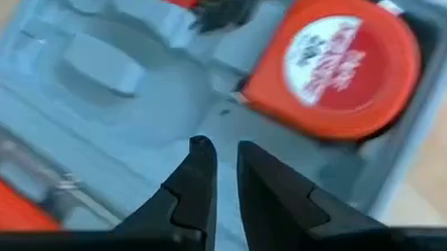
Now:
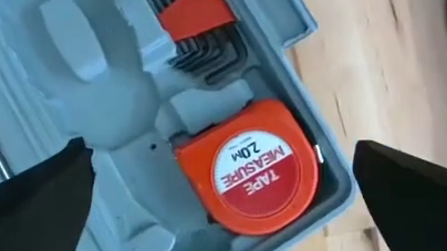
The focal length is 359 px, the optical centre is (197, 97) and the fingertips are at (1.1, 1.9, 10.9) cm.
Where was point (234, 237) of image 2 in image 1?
[359, 146]
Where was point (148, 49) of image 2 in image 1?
[166, 28]
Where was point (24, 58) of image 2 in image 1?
[72, 104]
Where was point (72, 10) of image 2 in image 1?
[89, 42]
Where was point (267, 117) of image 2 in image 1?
[311, 7]
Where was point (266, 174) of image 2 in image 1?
[349, 57]
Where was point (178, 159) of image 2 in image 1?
[251, 102]
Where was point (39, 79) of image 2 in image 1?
[93, 116]
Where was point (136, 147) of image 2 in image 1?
[209, 122]
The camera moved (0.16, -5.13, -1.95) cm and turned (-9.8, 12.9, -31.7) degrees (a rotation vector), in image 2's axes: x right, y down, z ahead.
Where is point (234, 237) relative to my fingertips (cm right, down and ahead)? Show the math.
Match in image 1: (359, 146)
Lens distortion: small
With the camera's turn undone = (359, 146) rotated by (9.8, -12.9, 31.7) degrees = (241, 136)
Shift in y = 136 - 237 = -101 px
Pixels from centre = 136 - 97 = 39 px
Depth = (focal length × move down - pixels from centre × move ahead) / shift = (359 × (-5.13) - 39 × (-1.95)) / (-101) = (-1841.67 - (-76.05)) / (-101) = -1765.62 / (-101) = 17.5 cm
Right of the camera = (x - centre x) × depth / focal length = (234 - 197) × 17.5 / 359 = 1.8 cm
Down from the camera = (y - centre y) × depth / focal length = (237 - 97) × 17.5 / 359 = 6.8 cm
From the fingertips = (right, down, depth) - fingertips = (1.8, 6.8, 17.5) - (1.1, 1.9, 10.9) = (0.7, 4.9, 6.6) cm
Would closing now pinch that exact spot? no
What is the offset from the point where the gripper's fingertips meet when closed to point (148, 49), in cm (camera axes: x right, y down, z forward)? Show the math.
Match in image 1: (166, 28)
Lens distortion: small
With the camera's turn undone = (166, 28) rotated by (9.8, -12.9, 31.7) degrees = (145, -69)
Shift in y = -69 - 49 = -118 px
Pixels from centre = -69 - 97 = -166 px
Depth = (focal length × move down - pixels from centre × move ahead) / shift = (359 × (-5.13) - (-166) × (-1.95)) / (-118) = (-1841.67 - 323.7) / (-118) = -2165.37 / (-118) = 18.4 cm
Right of the camera = (x - centre x) × depth / focal length = (148 - 197) × 18.4 / 359 = -2.5 cm
Down from the camera = (y - centre y) × depth / focal length = (49 - 97) × 18.4 / 359 = -2.5 cm
From the fingertips = (right, down, depth) - fingertips = (-2.5, -2.5, 18.4) - (1.1, 1.9, 10.9) = (-3.6, -4.4, 7.5) cm
Would closing now pinch that exact spot? no
